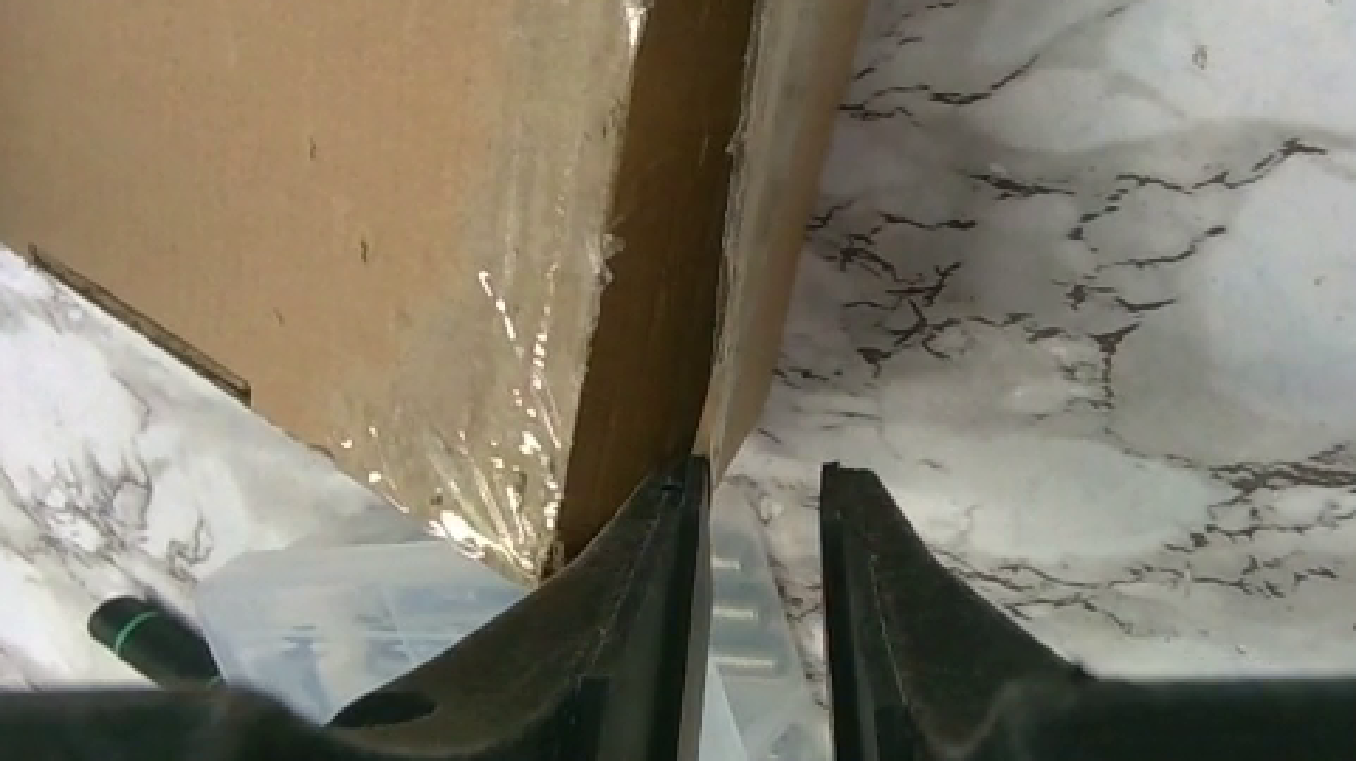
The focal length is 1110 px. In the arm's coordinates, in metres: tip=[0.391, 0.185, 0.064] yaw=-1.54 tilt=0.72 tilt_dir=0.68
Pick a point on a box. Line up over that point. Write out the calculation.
Box: pixel (381, 18)
Spot straight below the gripper: (925, 380)
Error right in the picture ≈ -0.045 m
Error up in the picture ≈ 0.062 m
Picture right, in the arm's axes = (cos(yaw), sin(yaw)) = (cos(-1.54), sin(-1.54)) = (0.031, -1.000)
Picture up, in the arm's axes = (-sin(yaw), cos(yaw)) = (1.000, 0.031)
Move = error right × picture right + error up × picture up = -0.045 × (0.031, -1.000) + 0.062 × (1.000, 0.031) = (0.061, 0.047) m
New position = tip + move = (0.391, 0.185) + (0.061, 0.047) = (0.452, 0.232) m
Distance to move = √(0.061² + 0.047²) = 0.077 m
Lined up before the move (within 0.02 m)? 0.077 ≥ 0.02, so no
